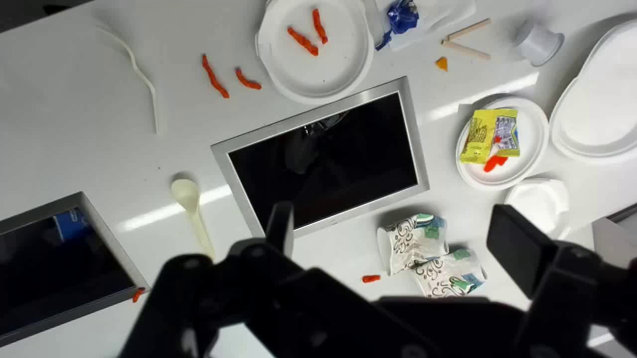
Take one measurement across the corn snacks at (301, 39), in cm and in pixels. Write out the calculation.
True span ≈ 4.8 cm
Opposite edges: (288, 27), (318, 54)
Span in pixels = √((318 - 288)² + (54 - 27)²) = 40 px
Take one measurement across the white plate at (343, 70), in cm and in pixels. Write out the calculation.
True span ≈ 14.9 cm
Opposite edges: (256, 52), (373, 52)
Span in pixels = 373 - 256 = 117 px
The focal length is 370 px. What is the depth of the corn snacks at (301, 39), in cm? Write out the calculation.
Distance = focal length · true span / span in pixels = 370 · 4.8 / 40 = 44.4 cm
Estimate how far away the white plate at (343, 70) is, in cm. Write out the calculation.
Distance = focal length · true span / span in pixels = 370 · 14.9 / 117 = 47.1 cm
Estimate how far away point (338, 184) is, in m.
0.562
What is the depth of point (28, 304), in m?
0.558
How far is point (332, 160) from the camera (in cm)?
54.5
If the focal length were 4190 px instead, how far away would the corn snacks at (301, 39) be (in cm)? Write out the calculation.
Distance = focal length · true span / span in pixels = 4190 · 4.8 / 40 = 502.8 cm
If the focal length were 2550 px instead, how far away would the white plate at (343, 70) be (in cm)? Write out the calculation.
Distance = focal length · true span / span in pixels = 2550 · 14.9 / 117 = 324.7 cm
